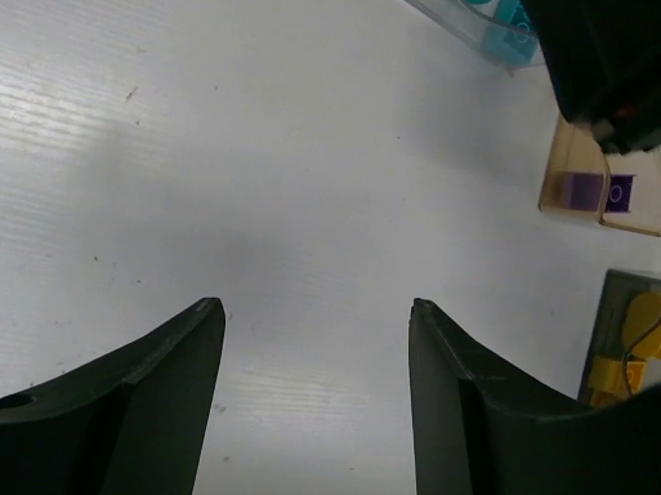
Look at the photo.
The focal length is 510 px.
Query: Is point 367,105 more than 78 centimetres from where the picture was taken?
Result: no
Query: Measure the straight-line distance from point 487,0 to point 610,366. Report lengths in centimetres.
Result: 35.2 centimetres
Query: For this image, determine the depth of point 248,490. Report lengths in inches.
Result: 14.5 inches
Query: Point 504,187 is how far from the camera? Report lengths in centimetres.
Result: 41.3 centimetres
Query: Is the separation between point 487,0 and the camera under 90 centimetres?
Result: yes
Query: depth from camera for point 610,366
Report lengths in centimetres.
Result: 48.3 centimetres
